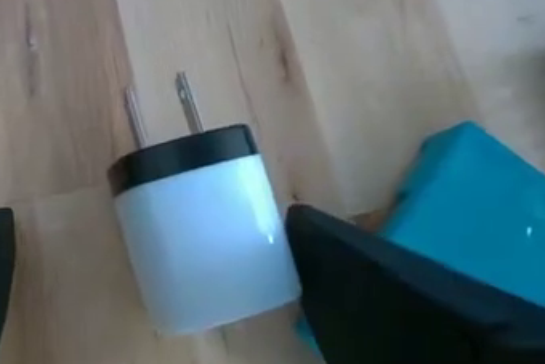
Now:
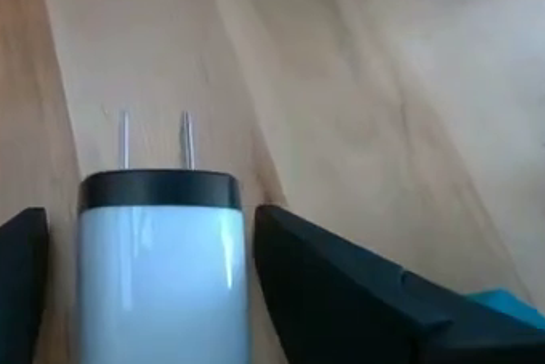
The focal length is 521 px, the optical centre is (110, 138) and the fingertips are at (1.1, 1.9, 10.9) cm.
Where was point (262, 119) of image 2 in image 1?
out of view
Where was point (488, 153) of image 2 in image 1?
[469, 24]
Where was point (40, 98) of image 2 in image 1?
out of view
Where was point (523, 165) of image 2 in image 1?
[498, 37]
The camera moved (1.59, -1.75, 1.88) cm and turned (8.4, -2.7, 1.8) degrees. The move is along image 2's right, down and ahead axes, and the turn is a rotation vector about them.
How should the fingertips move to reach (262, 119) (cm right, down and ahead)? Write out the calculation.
In image 1: out of view, so can't triangulate
Estimated depth ~ 12.6 cm
Right of the camera = (x - centre x) * depth / focal length = (262 - 110) * 12.6 / 521 = 3.7 cm
Down from the camera = (y - centre y) * depth / focal length = (119 - 138) * 12.6 / 521 = -0.5 cm
From the fingertips = (right, down, depth) - fingertips = (3.7, -0.5, 12.6) - (1.1, 1.9, 10.9) = (2.6, -2.4, 1.7) cm
Between the fingers? no
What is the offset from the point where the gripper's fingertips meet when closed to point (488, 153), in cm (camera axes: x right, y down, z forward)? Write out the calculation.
In image 1: (469, 24)
Lens distortion: small
Corrected for the turn = (469, 24) rotated by (-8.4, 2.7, -1.8) degrees = (495, 88)
Disparity in y = 88 - 153 = -65 px
Pixels from centre = 88 - 138 = -50 px
Depth = (focal length * move down - pixels from centre * move ahead) / disparity = (521 * (-1.75) - (-50) * 1.88) / (-65) = (-911.75 - (-94)) / (-65) = -817.75 / (-65) = 12.6 cm
Right of the camera = (x - centre x) * depth / focal length = (488 - 110) * 12.6 / 521 = 9.1 cm
Down from the camera = (y - centre y) * depth / focal length = (153 - 138) * 12.6 / 521 = 0.4 cm
From the fingertips = (right, down, depth) - fingertips = (9.1, 0.4, 12.6) - (1.1, 1.9, 10.9) = (8.0, -1.5, 1.7) cm
Between the fingers? no
